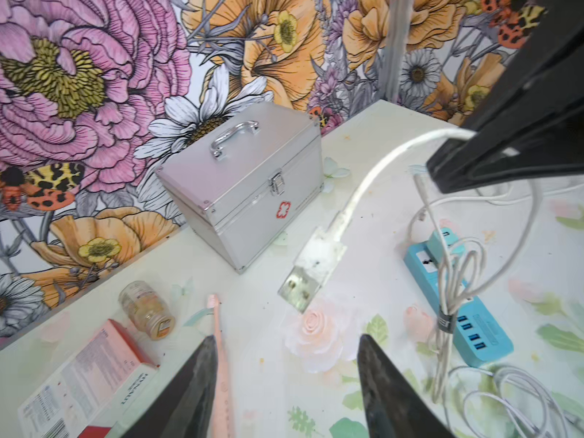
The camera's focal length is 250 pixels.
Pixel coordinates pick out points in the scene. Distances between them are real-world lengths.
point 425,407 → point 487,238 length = 46 centimetres
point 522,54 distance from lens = 10 centimetres
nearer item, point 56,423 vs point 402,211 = Point 56,423
